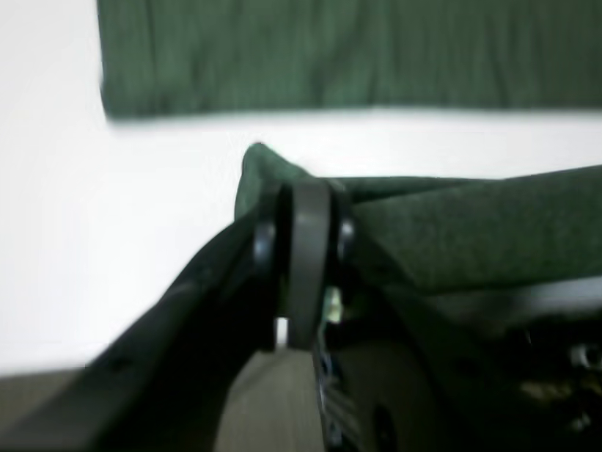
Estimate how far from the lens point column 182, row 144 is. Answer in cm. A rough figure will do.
Looks like 18 cm.
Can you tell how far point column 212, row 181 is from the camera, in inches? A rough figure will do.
It's about 7 in away.
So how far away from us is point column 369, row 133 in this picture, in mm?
It's roughly 192 mm from the lens.
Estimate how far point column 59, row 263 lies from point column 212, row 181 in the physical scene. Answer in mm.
Close to 73 mm.
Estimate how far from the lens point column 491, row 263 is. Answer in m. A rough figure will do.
The camera is 0.16 m from point column 491, row 263.
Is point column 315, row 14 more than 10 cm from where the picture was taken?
yes
